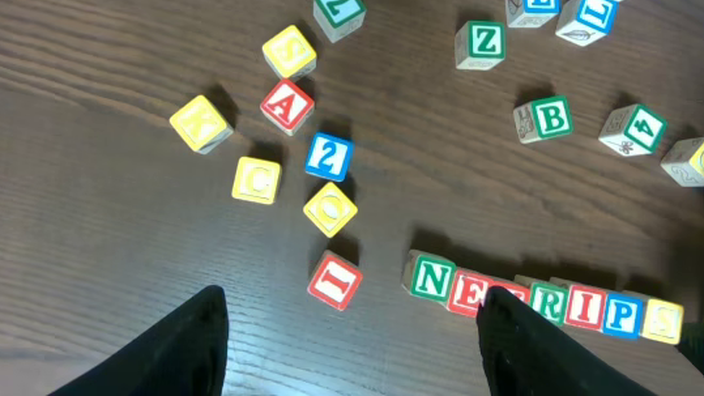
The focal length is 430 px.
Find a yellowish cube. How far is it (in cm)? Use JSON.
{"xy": [288, 50], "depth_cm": 31.3}
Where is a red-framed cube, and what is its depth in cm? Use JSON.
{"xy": [337, 277], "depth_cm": 30.4}
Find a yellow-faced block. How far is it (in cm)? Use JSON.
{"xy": [331, 211], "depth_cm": 30.7}
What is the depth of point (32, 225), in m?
0.314
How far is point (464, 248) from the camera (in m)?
0.345
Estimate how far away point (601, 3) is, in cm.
34.0
